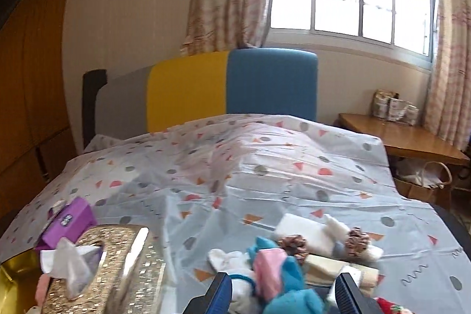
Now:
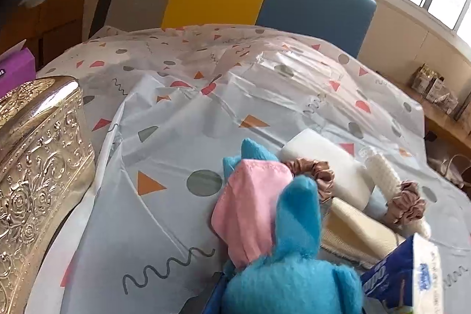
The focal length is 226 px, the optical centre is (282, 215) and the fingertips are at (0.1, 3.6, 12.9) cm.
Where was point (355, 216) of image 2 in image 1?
[321, 262]
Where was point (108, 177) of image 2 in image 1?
[177, 276]
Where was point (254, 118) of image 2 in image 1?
[251, 215]
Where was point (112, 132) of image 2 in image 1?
[168, 248]
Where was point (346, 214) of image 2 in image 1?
[315, 263]
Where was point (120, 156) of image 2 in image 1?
[179, 262]
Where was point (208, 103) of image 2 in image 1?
[220, 215]
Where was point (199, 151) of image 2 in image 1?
[226, 247]
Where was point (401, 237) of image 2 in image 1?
[355, 265]
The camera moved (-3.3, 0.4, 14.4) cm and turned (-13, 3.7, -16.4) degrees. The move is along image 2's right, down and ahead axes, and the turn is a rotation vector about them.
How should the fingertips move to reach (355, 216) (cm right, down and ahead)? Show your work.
In image 1: (321, 262)
Lens distortion: small
Without the rotation = (321, 262) rotated by (13, -3.7, 16.4) degrees = (298, 217)
Parallax in x = 298 - 355 = -57 px
Pixels from centre = 298 - 282 = 16 px
Depth = (focal length × move right - pixels from centre × move ahead) / parallax = (226 × (-3.3) - 16 × 14.4) / (-57) = (-745.8 - 230.4) / (-57) = -976.2 / (-57) = 17.1 cm
Right of the camera ≈ 5.7 cm
Down from the camera ≈ 0.0 cm
Offset = (right, down, depth) - fingertips = (5.7, 0.0, 17.1) - (0.1, 3.6, 12.9) = (5.6, -3.6, 4.2) cm
Between the fingers? no
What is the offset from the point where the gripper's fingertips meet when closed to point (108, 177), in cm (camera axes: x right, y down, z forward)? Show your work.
In image 1: (177, 276)
Lens distortion: too large to triangulate
Depth by eye ≈ 14.8 cm
Right of the camera ≈ -14.9 cm
Down from the camera ≈ -3.3 cm
Offset = (right, down, depth) - fingertips = (-14.9, -3.3, 14.8) - (0.1, 3.6, 12.9) = (-15.0, -6.9, 1.9) cm
Between the fingers? no
